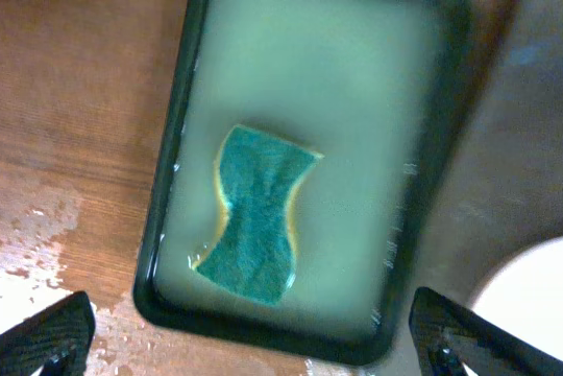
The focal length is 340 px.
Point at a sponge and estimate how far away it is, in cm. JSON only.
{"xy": [264, 165], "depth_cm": 23.9}
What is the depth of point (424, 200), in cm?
24.2
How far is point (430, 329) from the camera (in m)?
0.084
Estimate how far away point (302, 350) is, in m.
0.243
